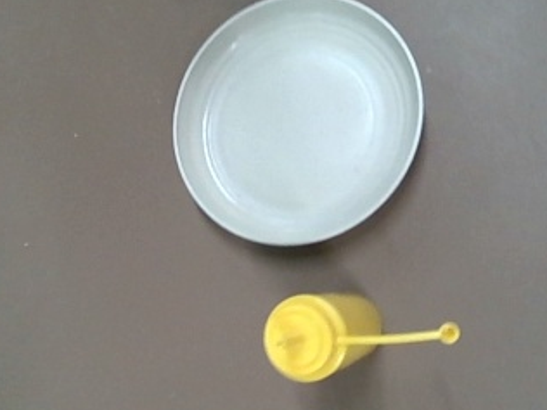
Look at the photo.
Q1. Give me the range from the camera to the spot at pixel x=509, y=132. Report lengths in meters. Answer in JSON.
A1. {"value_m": 0.489}

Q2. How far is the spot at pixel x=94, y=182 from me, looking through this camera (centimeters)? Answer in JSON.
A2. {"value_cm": 59.4}

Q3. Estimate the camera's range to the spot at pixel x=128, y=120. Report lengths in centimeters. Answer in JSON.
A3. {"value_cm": 59.2}

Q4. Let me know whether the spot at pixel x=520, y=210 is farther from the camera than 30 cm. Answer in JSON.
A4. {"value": true}

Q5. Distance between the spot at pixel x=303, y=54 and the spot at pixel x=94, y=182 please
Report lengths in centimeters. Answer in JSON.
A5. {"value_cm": 21.7}

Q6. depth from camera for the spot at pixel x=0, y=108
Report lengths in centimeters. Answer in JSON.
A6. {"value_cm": 64.0}

